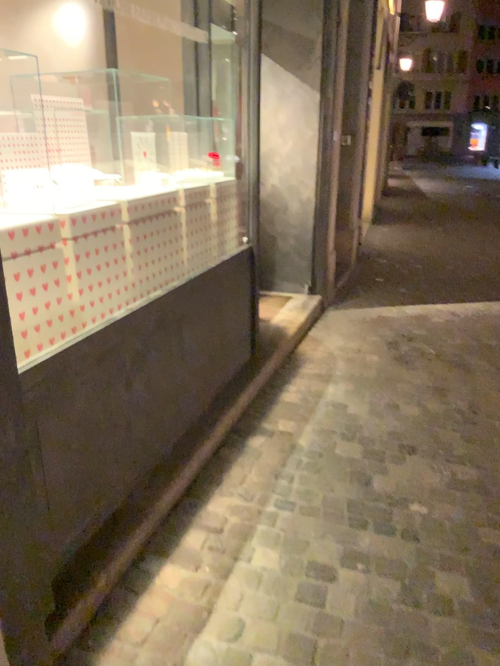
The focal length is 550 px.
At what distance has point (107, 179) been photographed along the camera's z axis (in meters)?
2.54

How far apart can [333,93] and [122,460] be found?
3.55 metres

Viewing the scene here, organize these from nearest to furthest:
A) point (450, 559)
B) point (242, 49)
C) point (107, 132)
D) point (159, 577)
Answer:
point (159, 577) < point (450, 559) < point (107, 132) < point (242, 49)

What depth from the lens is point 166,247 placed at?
8.79 ft

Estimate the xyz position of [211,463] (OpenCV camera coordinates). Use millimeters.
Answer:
(-168, 609, 2451)

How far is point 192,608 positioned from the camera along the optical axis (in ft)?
5.55

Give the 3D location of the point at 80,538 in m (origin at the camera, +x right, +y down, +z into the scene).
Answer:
(-0.56, 0.71, 1.84)

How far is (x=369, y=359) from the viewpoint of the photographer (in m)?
3.75

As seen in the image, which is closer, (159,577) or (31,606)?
(31,606)

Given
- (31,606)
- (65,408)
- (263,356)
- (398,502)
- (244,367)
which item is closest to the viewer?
(31,606)

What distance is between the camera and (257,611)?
169 centimetres

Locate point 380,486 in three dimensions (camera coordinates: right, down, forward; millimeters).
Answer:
(555, 680, 2340)

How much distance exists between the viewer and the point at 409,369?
3.60m

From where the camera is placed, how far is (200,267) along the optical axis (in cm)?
302

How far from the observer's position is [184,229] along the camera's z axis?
2.84 m

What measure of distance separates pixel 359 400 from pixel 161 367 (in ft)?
4.34

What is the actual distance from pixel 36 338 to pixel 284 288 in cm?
323

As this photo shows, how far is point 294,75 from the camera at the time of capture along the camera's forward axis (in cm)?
423

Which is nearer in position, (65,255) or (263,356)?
(65,255)

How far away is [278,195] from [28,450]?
11.9 ft

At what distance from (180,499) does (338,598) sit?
0.72 metres

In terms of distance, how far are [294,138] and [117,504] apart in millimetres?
3320
